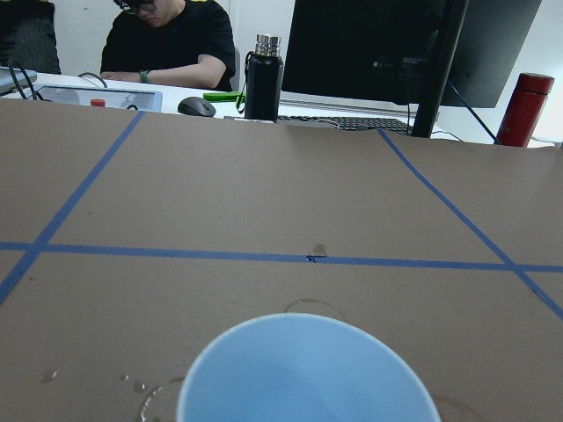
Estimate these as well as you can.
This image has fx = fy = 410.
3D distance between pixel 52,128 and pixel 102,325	39 cm
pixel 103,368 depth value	22 cm
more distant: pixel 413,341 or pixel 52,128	Pixel 52,128
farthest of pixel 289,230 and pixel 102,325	Pixel 289,230
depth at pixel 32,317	24 cm
